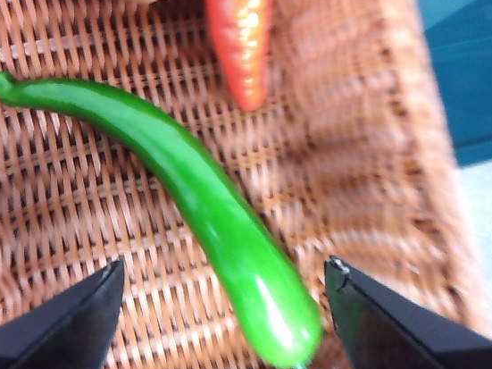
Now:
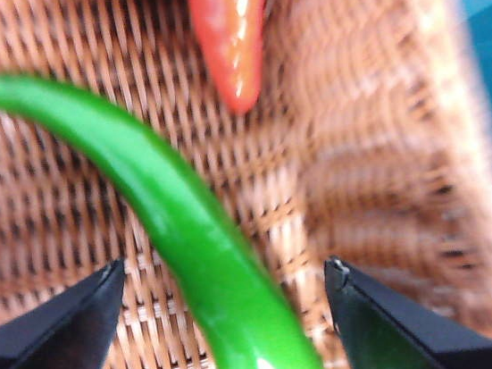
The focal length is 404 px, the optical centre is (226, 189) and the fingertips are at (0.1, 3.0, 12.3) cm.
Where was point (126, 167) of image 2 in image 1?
[162, 155]
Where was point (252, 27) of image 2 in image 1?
[261, 39]
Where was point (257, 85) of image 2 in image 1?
[264, 88]
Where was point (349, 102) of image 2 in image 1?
[340, 102]
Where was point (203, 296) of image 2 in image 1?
[226, 260]
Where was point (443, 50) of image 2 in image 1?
[414, 61]
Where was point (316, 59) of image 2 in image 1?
[313, 65]
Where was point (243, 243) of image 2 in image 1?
[257, 217]
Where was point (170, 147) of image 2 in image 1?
[196, 138]
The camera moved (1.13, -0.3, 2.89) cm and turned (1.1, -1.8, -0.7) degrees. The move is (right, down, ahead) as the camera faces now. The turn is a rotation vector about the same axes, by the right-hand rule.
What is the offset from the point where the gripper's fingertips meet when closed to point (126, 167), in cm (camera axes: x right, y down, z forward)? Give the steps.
In image 1: (162, 155)
Lens distortion: small
Without the rotation = (162, 155) rotated by (-1.1, 1.8, 0.7) degrees = (175, 162)
Parallax in x = 175 - 126 = 49 px
Pixels from centre = 175 - 226 = -51 px
Depth = (focal length * move right - pixels from centre * move ahead) / parallax = (404 * 1.13 - (-51) * 2.89) / 49 = (456.52 - (-147.39)) / 49 = 603.91 / 49 = 12.3 cm
Right of the camera = (x - centre x) * depth / focal length = (126 - 226) * 12.3 / 404 = -3.0 cm
Down from the camera = (y - centre y) * depth / focal length = (167 - 189) * 12.3 / 404 = -0.7 cm
From the fingertips = (right, down, depth) - fingertips = (-3.0, -0.7, 12.3) - (0.1, 3.0, 12.3) = (-3.1, -3.7, 0.0) cm
Between the fingers? no
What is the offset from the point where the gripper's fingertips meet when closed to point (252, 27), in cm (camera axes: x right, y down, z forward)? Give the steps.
In image 1: (261, 39)
Lens distortion: small
Without the rotation = (261, 39) rotated by (-1.1, 1.8, 0.7) degrees = (275, 48)
Parallax in x = 275 - 252 = 23 px
Pixels from centre = 275 - 226 = 49 px
Depth = (focal length * move right - pixels from centre * move ahead) / parallax = (404 * 1.13 - 49 * 2.89) / 23 = (456.52 - 141.61) / 23 = 314.91 / 23 = 13.7 cm
Right of the camera = (x - centre x) * depth / focal length = (252 - 226) * 13.7 / 404 = 0.9 cm
Down from the camera = (y - centre y) * depth / focal length = (27 - 189) * 13.7 / 404 = -5.5 cm
From the fingertips = (right, down, depth) - fingertips = (0.9, -5.5, 13.7) - (0.1, 3.0, 12.3) = (0.8, -8.5, 1.4) cm
Between the fingers? no
